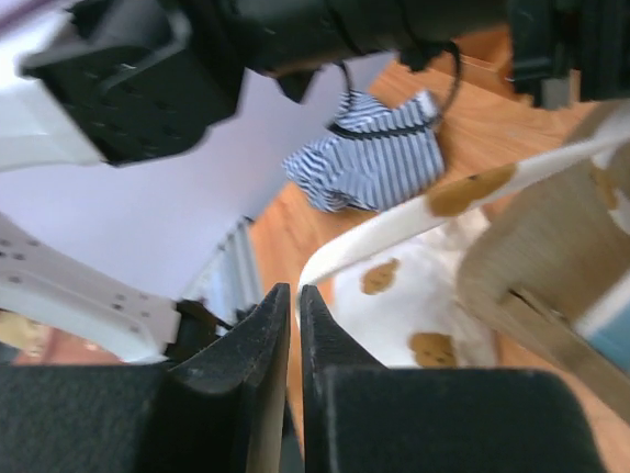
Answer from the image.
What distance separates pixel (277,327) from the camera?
around 10.3 cm
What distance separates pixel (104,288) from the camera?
around 38.6 cm
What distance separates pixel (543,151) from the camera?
around 37.3 cm
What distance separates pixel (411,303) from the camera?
around 33.3 cm
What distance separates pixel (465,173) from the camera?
around 42.8 cm
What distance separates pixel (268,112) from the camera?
around 65.6 cm
